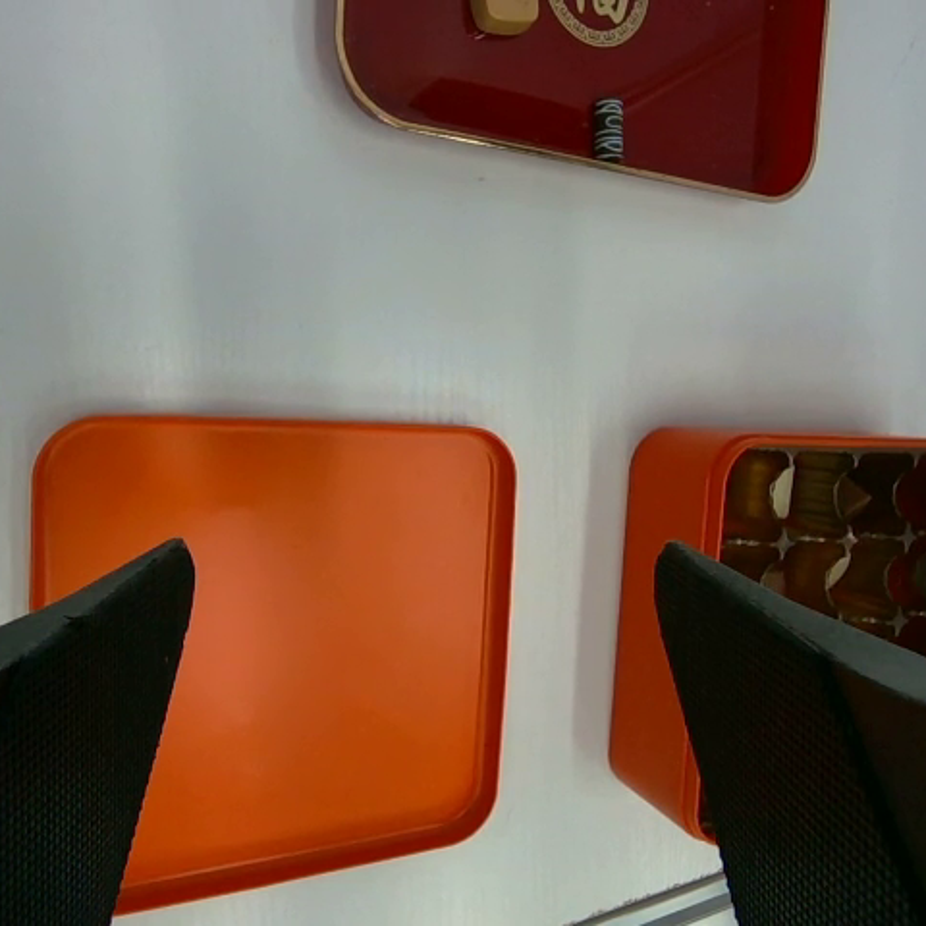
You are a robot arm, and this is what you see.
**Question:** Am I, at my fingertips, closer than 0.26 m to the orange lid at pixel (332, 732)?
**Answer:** yes

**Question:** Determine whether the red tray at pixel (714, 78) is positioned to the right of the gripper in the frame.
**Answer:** yes

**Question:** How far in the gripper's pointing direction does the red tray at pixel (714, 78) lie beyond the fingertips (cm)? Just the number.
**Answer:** 28.7

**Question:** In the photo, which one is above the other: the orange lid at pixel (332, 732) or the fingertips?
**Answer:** the fingertips

